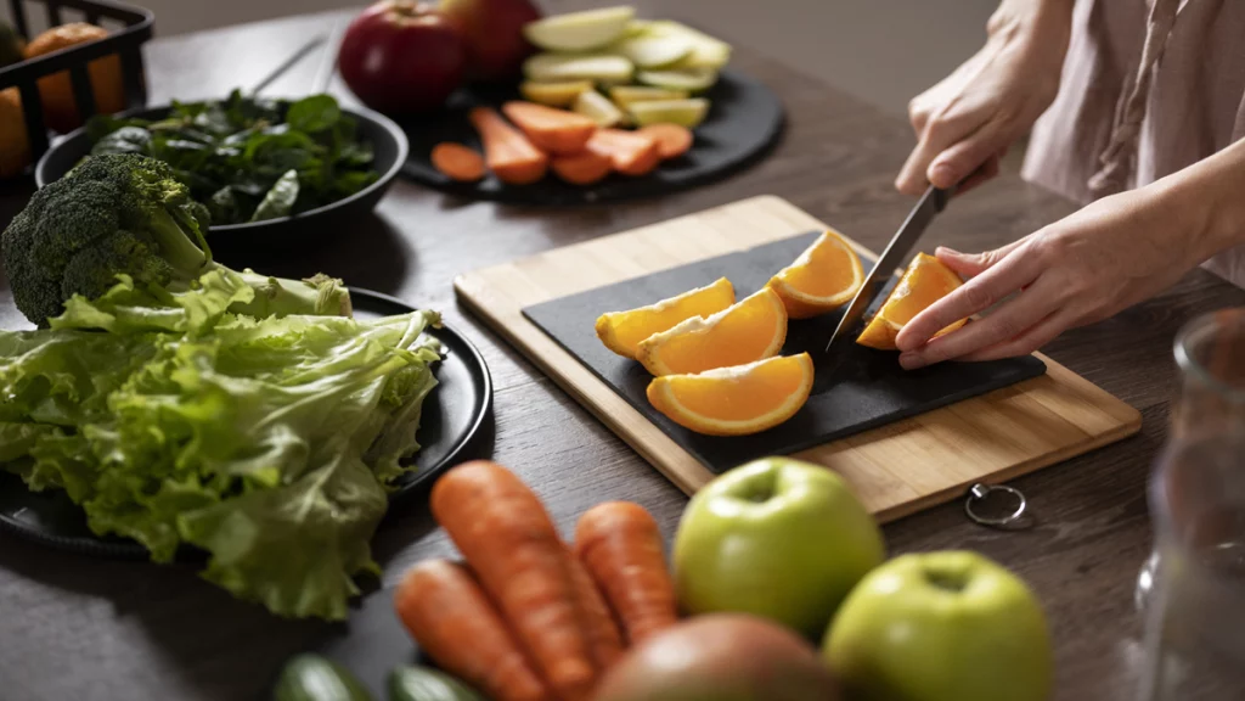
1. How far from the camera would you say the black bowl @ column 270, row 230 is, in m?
1.027 m
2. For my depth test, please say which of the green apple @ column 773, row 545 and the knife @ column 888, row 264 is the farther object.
the knife
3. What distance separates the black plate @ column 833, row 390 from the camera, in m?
0.913 m
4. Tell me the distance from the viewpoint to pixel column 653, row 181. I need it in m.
1.188 m
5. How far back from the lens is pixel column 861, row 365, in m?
0.934 m
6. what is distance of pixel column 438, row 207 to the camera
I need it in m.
1.163 m
